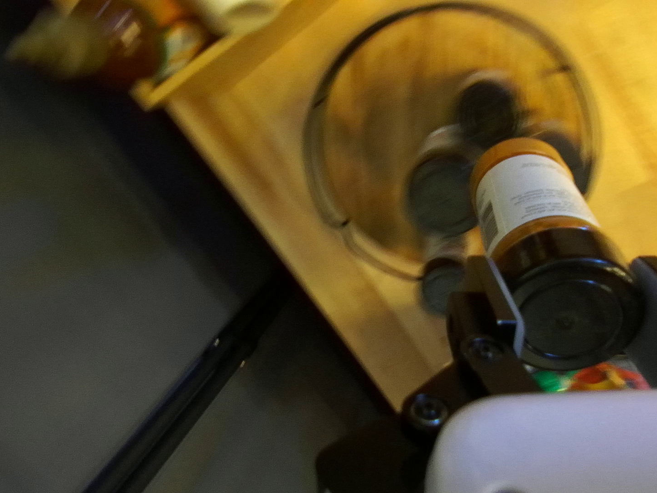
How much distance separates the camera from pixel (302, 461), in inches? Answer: Depth: 25.3in.
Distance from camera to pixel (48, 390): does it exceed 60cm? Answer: No.
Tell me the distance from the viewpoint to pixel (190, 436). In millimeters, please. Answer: Around 543mm.
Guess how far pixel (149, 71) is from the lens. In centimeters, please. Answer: Somewhere near 31.8cm.
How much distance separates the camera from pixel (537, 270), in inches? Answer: It's roughly 5.4in from the lens.
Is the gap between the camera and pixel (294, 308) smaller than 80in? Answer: Yes.
